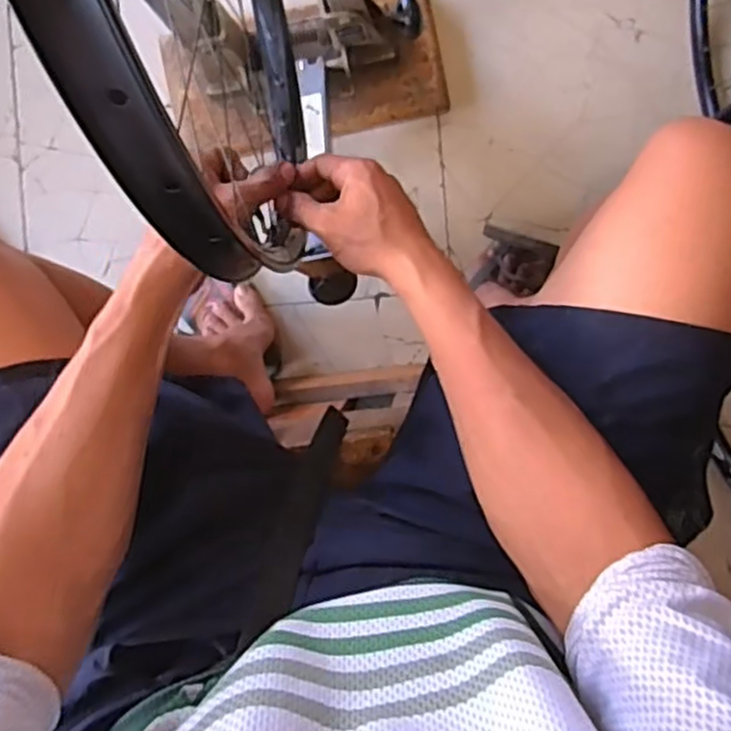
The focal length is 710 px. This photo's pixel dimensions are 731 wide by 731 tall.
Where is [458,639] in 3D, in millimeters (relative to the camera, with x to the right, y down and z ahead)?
(51, 134, 387)

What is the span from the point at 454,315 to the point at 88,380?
0.734 feet

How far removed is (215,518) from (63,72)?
1.054 ft

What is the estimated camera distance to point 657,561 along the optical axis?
37.5cm

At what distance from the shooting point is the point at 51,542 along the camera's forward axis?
401 mm

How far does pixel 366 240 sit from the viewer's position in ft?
1.614

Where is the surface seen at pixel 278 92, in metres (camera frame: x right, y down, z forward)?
(-0.088, -0.291, 0.723)

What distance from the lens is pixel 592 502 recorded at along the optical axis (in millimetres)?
400

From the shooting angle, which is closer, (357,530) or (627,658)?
(627,658)

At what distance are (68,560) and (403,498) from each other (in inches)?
8.74

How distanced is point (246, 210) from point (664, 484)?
0.339 meters

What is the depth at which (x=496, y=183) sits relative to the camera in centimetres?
97.3

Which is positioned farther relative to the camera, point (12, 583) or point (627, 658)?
point (12, 583)

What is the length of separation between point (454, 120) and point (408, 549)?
67.2 cm

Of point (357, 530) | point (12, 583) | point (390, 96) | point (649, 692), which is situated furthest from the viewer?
point (390, 96)

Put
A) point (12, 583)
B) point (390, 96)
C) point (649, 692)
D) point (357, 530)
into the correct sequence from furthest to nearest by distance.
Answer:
1. point (390, 96)
2. point (357, 530)
3. point (12, 583)
4. point (649, 692)

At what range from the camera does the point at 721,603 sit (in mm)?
354

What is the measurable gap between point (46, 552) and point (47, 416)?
77 mm

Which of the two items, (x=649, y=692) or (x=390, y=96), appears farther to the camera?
(x=390, y=96)

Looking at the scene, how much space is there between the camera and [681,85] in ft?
2.997

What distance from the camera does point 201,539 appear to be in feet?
1.672

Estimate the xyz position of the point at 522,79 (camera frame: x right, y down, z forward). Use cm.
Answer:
(22.8, -41.1, 94.9)

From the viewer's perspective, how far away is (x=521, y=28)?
938mm
